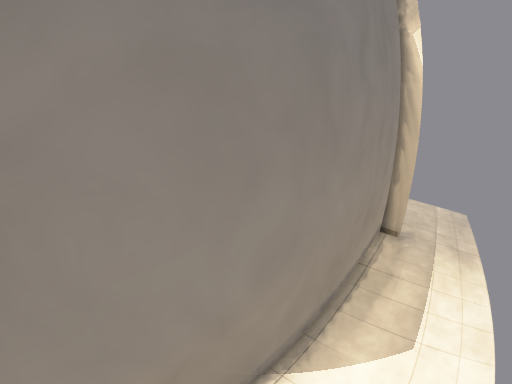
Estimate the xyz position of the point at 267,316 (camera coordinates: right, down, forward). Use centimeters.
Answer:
(4.0, 42.9, 72.4)

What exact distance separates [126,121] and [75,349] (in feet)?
1.29

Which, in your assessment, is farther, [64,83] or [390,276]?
[390,276]

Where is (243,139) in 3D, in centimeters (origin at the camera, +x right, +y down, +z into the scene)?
(-2.5, -10.3, 44.9)

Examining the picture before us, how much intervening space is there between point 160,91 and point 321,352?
1305mm

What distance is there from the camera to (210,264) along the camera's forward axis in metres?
0.46

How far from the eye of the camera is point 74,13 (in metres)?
0.16

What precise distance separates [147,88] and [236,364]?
2.784 feet

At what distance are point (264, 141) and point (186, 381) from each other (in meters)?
0.68

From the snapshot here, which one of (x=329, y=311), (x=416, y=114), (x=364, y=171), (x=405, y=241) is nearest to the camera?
(x=364, y=171)

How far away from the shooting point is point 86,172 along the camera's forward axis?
0.806 ft

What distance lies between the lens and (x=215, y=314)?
0.51 metres

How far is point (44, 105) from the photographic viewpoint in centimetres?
18.1

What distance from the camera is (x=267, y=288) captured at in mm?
668

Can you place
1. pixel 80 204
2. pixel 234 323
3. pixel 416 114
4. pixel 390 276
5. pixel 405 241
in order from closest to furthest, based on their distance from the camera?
pixel 80 204 < pixel 234 323 < pixel 390 276 < pixel 416 114 < pixel 405 241

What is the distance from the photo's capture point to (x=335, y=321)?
1199mm

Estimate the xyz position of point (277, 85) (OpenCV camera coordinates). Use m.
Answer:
(0.048, -0.239, 0.484)

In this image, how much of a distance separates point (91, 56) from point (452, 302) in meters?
2.17

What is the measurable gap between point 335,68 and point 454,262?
2208 millimetres

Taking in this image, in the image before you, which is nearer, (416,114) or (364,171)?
(364,171)

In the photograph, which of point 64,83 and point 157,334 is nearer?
point 64,83

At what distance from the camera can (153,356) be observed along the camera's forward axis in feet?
1.26

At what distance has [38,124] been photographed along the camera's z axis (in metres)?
0.18
